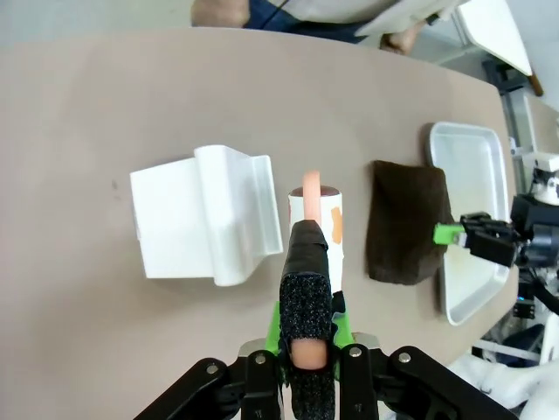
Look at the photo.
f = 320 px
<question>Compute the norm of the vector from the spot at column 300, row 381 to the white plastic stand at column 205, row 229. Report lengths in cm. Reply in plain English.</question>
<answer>Close to 16.3 centimetres.</answer>
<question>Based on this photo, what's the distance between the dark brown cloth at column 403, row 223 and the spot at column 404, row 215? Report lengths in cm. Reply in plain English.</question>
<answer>~1.1 centimetres</answer>
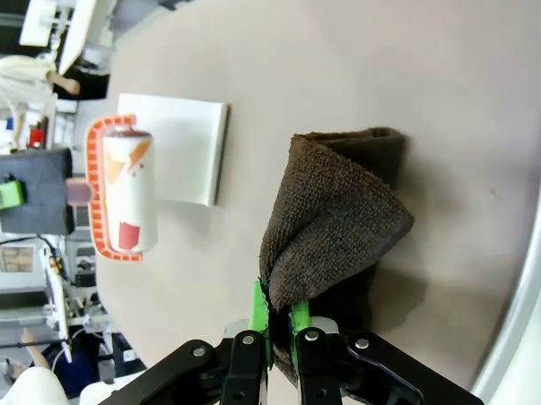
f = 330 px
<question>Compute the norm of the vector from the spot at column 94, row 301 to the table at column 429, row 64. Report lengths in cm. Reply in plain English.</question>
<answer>Close to 233.0 centimetres.</answer>
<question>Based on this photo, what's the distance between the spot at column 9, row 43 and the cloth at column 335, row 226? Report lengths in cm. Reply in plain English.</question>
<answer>~556.5 centimetres</answer>
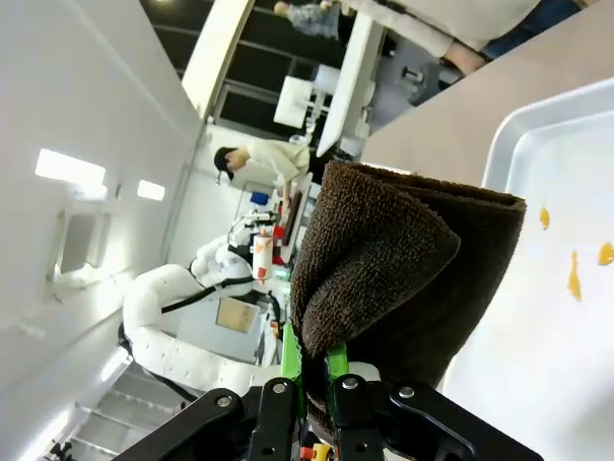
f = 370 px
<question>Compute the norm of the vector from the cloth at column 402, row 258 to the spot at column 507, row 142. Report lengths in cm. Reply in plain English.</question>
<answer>Close to 36.2 centimetres.</answer>
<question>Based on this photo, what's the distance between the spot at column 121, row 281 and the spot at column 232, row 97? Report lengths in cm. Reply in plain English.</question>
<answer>~335.3 centimetres</answer>
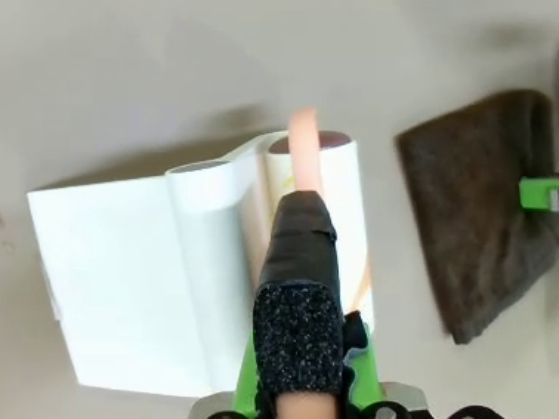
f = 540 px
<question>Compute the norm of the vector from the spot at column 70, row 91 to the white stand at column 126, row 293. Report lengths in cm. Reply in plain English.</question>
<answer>Close to 10.2 centimetres.</answer>
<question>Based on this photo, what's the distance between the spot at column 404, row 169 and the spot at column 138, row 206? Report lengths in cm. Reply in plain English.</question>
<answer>~19.6 centimetres</answer>
